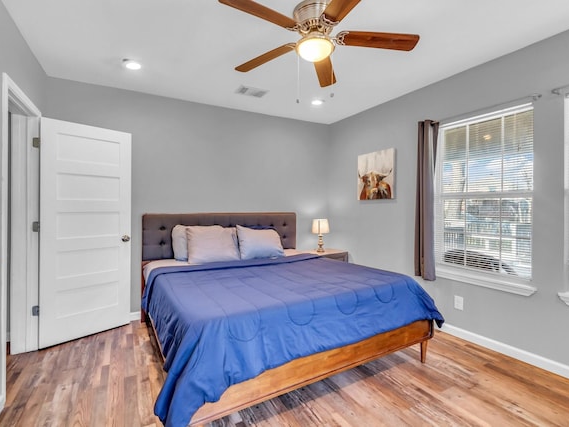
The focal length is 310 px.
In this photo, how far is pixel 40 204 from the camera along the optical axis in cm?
275

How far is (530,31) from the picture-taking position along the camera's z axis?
7.94 ft

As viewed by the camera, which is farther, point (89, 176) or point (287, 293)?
point (89, 176)

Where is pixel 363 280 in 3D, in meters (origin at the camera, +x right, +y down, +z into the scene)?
(0.63, 0.53, 2.48)

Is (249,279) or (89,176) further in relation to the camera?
(89,176)

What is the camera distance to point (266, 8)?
5.44 feet

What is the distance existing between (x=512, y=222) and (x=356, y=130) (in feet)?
7.59

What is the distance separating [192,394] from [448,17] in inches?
113

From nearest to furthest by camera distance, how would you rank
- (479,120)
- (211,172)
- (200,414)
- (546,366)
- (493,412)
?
(200,414), (493,412), (546,366), (479,120), (211,172)

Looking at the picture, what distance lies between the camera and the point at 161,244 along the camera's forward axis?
11.9 ft

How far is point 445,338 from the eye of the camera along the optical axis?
3137 mm

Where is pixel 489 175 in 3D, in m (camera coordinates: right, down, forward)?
(1.93, -0.36, 2.97)

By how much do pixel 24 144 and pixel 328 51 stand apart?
275 centimetres

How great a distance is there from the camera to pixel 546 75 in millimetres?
2540

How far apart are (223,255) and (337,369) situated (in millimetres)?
1751

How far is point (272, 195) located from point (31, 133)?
2.79m

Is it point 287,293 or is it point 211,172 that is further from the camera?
point 211,172

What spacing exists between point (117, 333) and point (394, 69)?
3815 millimetres

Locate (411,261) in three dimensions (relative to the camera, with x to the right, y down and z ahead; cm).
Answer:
(147, 56, 363)

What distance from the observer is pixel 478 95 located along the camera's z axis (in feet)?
9.82

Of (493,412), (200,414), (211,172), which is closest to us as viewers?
(200,414)

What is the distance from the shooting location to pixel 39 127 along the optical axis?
2.77m

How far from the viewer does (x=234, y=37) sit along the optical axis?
8.02 ft
